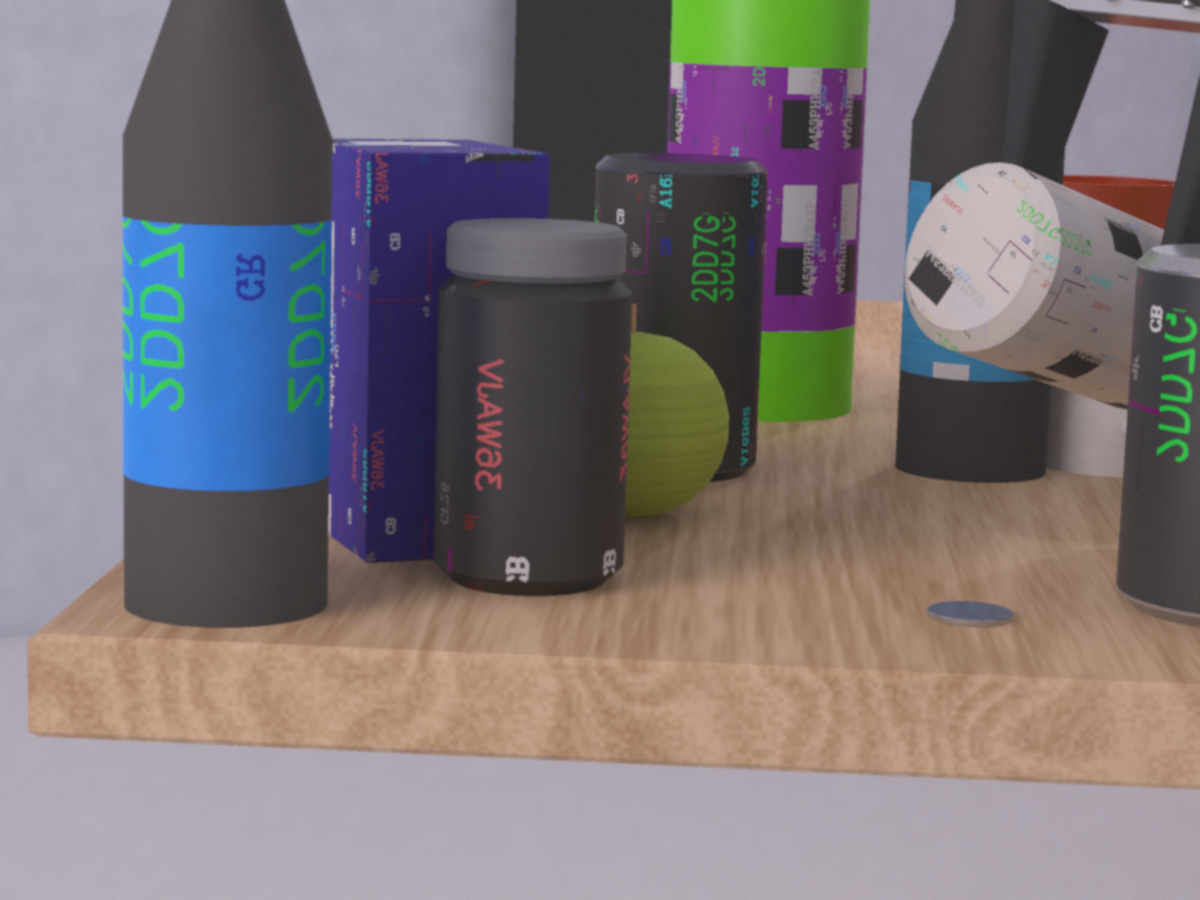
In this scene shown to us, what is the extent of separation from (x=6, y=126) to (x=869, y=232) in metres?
1.550

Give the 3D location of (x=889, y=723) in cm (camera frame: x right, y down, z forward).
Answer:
(8.0, 7.5, 70.1)

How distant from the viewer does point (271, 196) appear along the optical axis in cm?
70.9

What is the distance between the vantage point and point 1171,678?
2.300ft

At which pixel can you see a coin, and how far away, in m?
(970, 614), 0.761 m

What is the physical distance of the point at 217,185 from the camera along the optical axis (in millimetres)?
704

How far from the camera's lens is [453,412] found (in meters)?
0.772

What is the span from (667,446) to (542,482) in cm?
11.4

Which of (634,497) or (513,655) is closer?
(513,655)

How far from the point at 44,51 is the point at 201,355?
2.840 m

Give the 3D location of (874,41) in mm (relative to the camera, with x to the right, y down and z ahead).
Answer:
(461, -685, 4261)

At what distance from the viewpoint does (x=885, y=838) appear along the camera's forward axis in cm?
278.4

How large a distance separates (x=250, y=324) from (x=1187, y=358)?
274 millimetres

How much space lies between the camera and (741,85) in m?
1.098

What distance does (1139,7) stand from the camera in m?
0.879

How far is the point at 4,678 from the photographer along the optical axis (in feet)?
10.915

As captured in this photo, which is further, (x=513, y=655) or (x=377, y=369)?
(x=377, y=369)
